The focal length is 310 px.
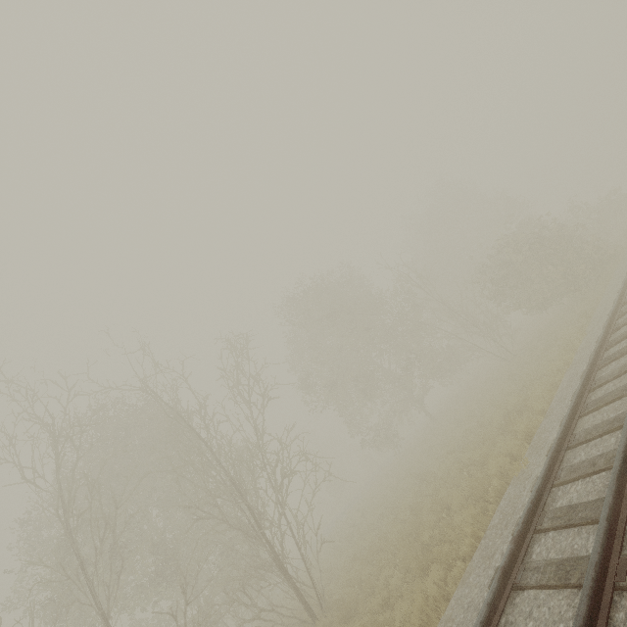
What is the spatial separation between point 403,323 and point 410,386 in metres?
4.84

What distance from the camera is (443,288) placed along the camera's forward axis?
111 feet

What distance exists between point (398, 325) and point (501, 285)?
282 inches

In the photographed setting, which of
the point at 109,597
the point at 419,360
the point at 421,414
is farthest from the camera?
the point at 421,414

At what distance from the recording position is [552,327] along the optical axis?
1864 cm

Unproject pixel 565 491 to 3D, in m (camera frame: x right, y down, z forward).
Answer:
(4.13, 2.91, 5.13)

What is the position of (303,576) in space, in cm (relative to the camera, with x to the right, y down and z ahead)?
(-69, 1765, 2103)

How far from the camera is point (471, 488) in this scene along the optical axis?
9422 millimetres

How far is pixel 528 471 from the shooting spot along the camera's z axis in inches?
276

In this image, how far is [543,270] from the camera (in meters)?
18.4

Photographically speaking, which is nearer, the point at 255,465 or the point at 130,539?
the point at 255,465

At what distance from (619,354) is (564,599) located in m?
6.11

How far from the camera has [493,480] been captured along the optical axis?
8.26 metres

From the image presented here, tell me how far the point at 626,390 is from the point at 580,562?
3.75 metres

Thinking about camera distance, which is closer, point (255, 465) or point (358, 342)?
point (255, 465)

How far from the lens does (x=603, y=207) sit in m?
27.4

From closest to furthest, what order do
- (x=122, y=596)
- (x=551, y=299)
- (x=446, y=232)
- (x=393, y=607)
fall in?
(x=393, y=607), (x=122, y=596), (x=551, y=299), (x=446, y=232)

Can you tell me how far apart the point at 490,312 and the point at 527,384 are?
22.8ft

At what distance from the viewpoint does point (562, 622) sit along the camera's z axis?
3.42m

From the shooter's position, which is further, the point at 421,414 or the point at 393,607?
the point at 421,414

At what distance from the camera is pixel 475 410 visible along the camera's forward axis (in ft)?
57.2
